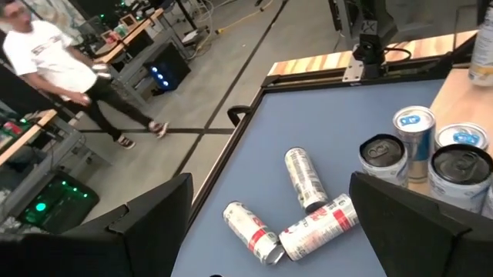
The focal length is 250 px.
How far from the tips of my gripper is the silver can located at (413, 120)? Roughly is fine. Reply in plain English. The fingertips are 33 centimetres from the silver can located at (413, 120).
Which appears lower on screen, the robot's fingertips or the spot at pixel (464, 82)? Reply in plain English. In the photo, the robot's fingertips appear lower than the spot at pixel (464, 82).
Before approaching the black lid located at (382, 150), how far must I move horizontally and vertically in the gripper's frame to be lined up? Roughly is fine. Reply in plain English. In the gripper frame, pointing the fingers straight at the black lid located at (382, 150) calls for a shift of 16 centimetres right and 7 centimetres down.
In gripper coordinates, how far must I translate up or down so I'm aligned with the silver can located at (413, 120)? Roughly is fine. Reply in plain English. The up/down offset of the silver can located at (413, 120) from the tool axis, in the end effector's frame, is 4 centimetres down.
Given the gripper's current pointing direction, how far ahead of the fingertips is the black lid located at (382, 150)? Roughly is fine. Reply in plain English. Roughly 20 centimetres ahead of the tips.
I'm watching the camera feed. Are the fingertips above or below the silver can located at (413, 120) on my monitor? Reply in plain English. In the image, the fingertips are below the silver can located at (413, 120).
